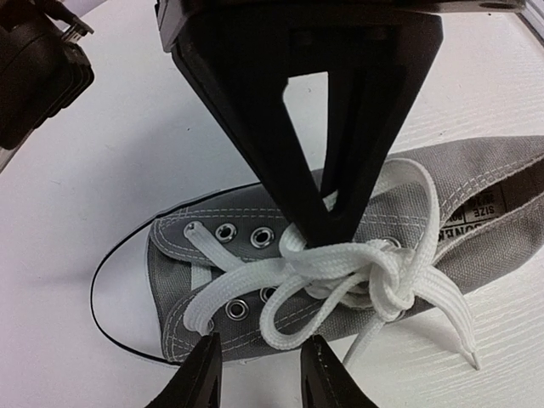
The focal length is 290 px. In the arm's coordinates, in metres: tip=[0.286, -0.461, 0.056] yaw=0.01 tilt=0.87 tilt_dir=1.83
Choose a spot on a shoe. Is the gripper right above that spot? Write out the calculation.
Shoe: at (219, 263)
Going straight down, the gripper lands at: (265, 345)
Gap right in the picture ≈ -0.019 m
Gap up in the picture ≈ 0.030 m
Picture right, in the arm's axes = (cos(yaw), sin(yaw)) = (cos(0.01), sin(0.01)) = (1.000, 0.010)
Picture up, in the arm's axes = (-sin(yaw), cos(yaw)) = (-0.010, 1.000)
Move = gap right × picture right + gap up × picture up = -0.019 × (1.000, 0.010) + 0.030 × (-0.010, 1.000) = (-0.019, 0.030) m
Target = tip + move = (0.286, -0.461) + (-0.019, 0.030) = (0.267, -0.431) m
Length of the move = √((-0.019)² + 0.030²) = 0.036 m
Lined up (within 0.02 m)? 0.036 ≥ 0.02, so no
